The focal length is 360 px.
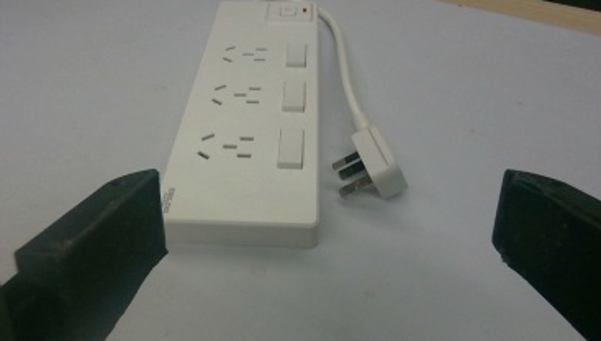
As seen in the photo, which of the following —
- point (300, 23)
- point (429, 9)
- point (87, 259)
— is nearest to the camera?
point (87, 259)

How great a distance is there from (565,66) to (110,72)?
1.224ft

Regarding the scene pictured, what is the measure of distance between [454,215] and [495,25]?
21.4 cm

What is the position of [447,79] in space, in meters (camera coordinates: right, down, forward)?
(0.117, -0.072, 0.281)

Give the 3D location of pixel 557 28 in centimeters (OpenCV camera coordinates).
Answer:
(23.4, -12.9, 32.2)

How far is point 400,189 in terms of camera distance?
20.6 centimetres

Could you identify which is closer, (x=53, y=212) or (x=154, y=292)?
(x=154, y=292)

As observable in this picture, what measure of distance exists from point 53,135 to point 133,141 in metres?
0.059

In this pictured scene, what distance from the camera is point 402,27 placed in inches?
12.70

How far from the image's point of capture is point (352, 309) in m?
0.179

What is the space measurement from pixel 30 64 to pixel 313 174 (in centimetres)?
26.8

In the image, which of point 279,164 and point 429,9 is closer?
point 279,164

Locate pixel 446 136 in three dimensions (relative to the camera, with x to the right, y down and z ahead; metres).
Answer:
(0.100, -0.023, 0.246)

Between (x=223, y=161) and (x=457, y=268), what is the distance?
140mm

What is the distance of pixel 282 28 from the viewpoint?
10.99 inches

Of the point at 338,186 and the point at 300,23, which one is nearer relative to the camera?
the point at 338,186

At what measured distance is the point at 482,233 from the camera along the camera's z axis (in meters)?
0.204

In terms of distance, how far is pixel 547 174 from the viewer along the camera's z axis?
0.229 metres

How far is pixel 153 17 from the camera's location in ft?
1.096

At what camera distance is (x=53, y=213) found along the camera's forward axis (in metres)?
0.208

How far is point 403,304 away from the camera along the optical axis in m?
0.181

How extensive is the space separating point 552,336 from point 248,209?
0.521 feet

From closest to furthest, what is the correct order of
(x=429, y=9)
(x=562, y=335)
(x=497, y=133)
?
(x=562, y=335) < (x=497, y=133) < (x=429, y=9)
